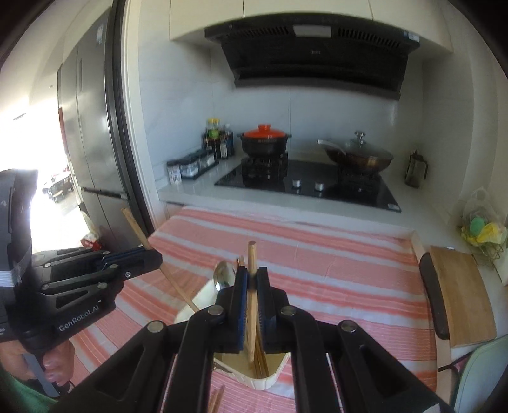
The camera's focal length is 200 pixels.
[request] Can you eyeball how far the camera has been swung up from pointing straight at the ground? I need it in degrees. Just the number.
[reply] 60
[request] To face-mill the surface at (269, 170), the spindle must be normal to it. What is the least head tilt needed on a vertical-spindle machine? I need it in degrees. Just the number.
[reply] 38
